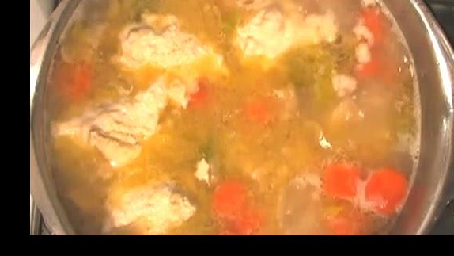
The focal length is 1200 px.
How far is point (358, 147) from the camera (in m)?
0.757
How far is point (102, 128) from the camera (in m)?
0.722
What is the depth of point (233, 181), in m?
0.737
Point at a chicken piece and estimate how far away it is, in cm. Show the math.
Pixel: (123, 120)
Edge pixels: (54, 135), (188, 93)
Size in the image = sqrt((188 - 54)**2 + (135 - 93)**2) = 140 px
Real size ~ 8.5 cm
Depth = focal length * real size / size in the image = 1200 * 8.5 / 140 = 72.9 cm
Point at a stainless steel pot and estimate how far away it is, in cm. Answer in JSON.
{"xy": [396, 1], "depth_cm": 76.1}
